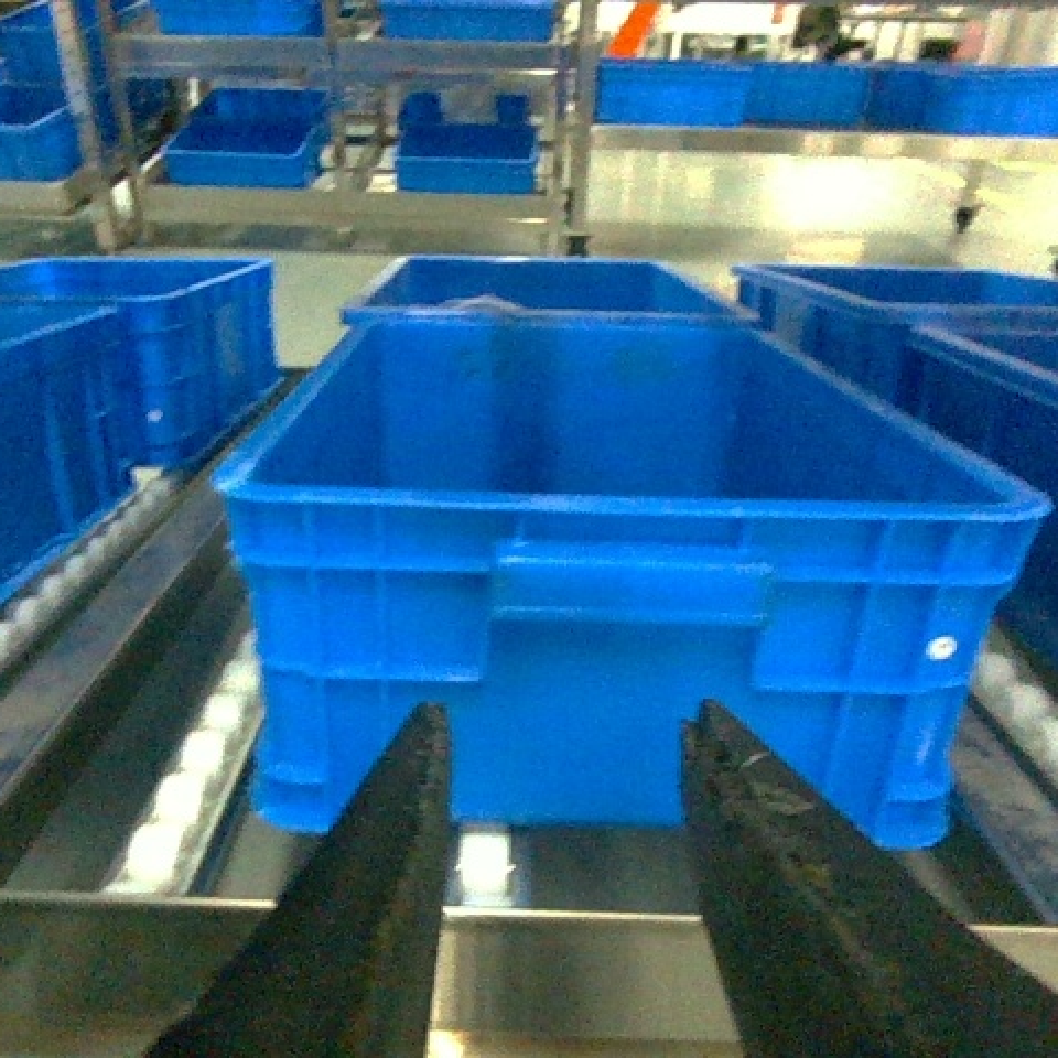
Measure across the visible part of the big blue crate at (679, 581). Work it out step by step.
Actual size ≈ 29.8 cm
Opposite edges: (243, 569), (1005, 590)
Size in the image = √((1005 - 243)² + (590 - 569)²) = 762 px
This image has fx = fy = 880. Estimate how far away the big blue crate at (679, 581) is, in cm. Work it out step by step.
Depth = focal length × actual size / size in the image = 880 × 29.8 / 762 = 34.4 cm
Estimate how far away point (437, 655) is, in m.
0.351
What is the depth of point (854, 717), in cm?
36.2
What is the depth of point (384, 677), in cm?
35.2
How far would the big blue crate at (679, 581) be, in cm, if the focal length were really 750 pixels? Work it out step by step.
Depth = focal length × actual size / size in the image = 750 × 29.8 / 762 = 29.3 cm
